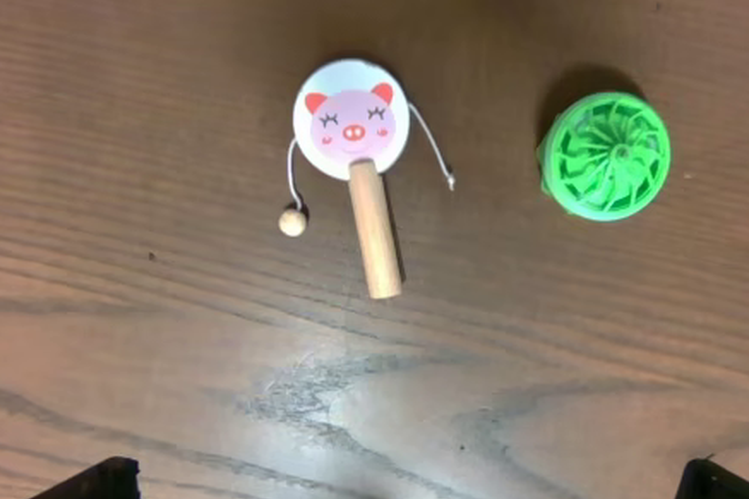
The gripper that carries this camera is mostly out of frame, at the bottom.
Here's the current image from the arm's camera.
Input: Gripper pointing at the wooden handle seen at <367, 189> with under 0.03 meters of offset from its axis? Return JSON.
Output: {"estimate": true}
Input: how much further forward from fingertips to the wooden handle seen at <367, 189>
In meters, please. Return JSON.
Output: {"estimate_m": 0.162}
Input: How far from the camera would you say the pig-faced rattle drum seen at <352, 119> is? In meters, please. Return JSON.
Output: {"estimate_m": 0.237}
